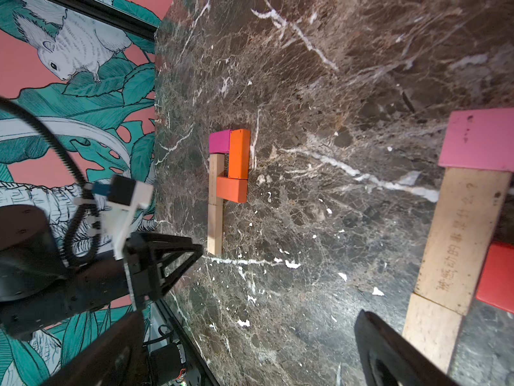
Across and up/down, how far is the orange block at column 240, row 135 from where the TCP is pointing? left by 1.1 centimetres; up by 3.0 centimetres
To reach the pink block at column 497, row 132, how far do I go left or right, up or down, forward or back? right by 12.5 centimetres; up by 6.7 centimetres; forward by 5.0 centimetres
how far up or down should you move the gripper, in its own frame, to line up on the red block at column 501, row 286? up by 0.3 centimetres
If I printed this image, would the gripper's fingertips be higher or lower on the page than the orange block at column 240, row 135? lower
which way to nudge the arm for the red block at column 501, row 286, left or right right
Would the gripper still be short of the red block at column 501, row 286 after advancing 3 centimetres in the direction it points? no
